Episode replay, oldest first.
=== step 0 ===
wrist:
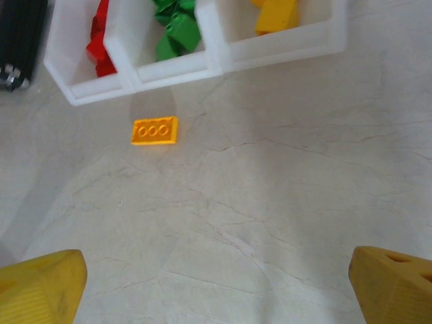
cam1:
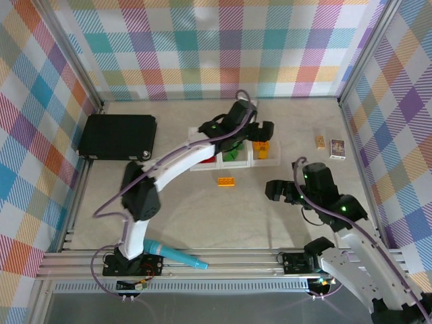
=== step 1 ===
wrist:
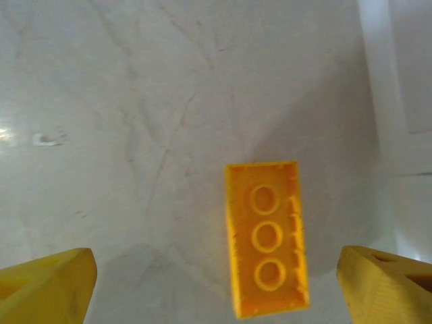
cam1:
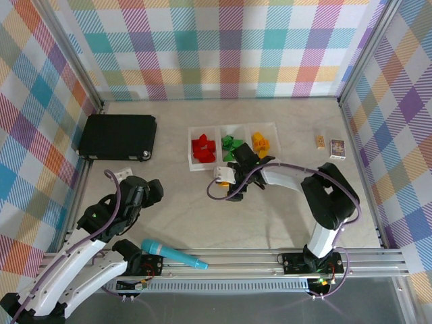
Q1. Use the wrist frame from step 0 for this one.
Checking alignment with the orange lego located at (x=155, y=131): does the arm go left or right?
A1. Left.

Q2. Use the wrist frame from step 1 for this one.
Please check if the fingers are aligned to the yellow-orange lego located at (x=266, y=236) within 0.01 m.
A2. Nope.

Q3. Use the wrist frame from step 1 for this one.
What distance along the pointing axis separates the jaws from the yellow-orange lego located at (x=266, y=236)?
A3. 0.02 m.

